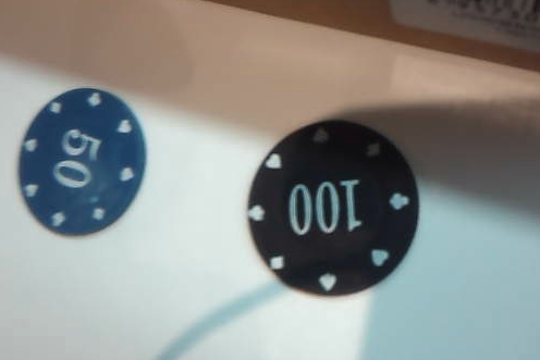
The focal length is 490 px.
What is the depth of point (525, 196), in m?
0.10
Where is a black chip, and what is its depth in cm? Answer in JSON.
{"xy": [334, 207], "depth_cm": 10.9}
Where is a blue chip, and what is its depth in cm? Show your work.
Pixel: (81, 160)
Endpoints: (67, 235), (96, 90)
Span in pixels = √((96 - 67)² + (235 - 90)²) = 148 px
Real span ≈ 3.9 cm
Depth = focal length × real span / span in pixels = 490 × 3.9 / 148 = 12.9 cm
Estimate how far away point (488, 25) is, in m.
0.09
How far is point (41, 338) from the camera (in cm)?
13.0
